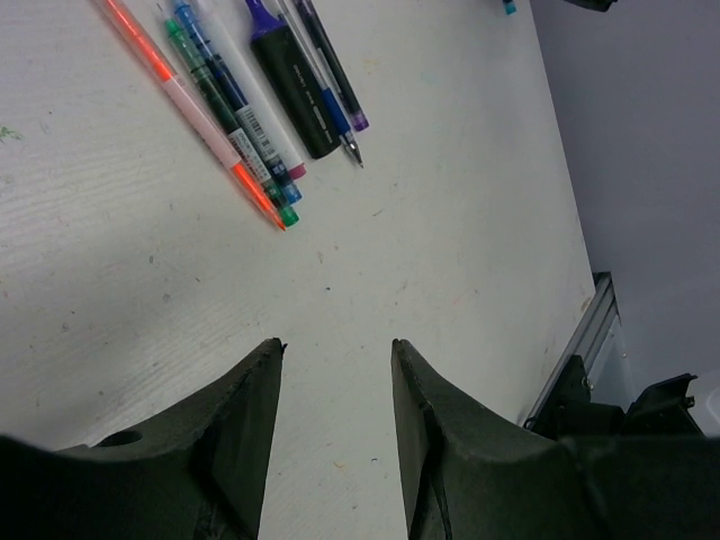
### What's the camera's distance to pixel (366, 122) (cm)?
around 30.0 centimeters

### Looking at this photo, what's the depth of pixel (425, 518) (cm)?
around 7.7 centimeters

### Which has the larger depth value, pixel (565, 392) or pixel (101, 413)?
pixel (565, 392)

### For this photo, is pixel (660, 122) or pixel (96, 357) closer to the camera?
pixel (96, 357)

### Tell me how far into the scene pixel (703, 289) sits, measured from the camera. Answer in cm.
around 61.1 centimeters

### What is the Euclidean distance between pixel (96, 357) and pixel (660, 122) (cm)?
around 65.1 centimeters

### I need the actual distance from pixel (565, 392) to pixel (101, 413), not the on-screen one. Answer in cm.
around 48.6 centimeters

